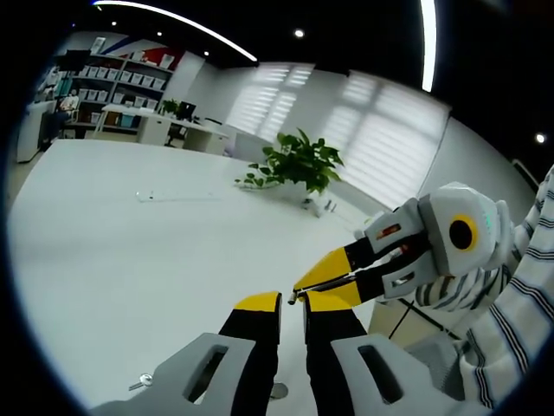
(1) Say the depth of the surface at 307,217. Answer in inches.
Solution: Around 33.1 in.
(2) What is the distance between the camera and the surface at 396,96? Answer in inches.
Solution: Around 75.5 in.
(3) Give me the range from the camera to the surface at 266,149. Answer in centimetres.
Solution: Around 88.3 cm.
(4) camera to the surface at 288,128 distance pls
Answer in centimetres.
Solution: Around 287.1 cm.
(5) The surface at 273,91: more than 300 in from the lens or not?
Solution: No.
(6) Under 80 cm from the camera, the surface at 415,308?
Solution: No.
